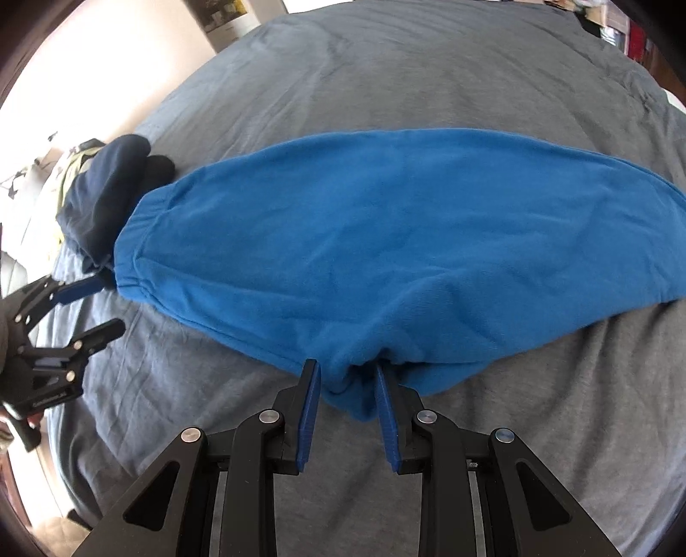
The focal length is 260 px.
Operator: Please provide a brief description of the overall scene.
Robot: A large blue garment is spread across a grey fabric surface, with a dark folded garment beside it on the left. A black gripper reaches in from the bottom of the view, and another black gripper is visible at the left edge.
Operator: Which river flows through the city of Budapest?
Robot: The Danube flows through Budapest.
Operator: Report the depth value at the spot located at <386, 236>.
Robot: 142 mm
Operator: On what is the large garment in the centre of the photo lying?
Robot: On a grey fabric cover.
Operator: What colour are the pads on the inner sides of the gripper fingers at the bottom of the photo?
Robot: The pads are blue.
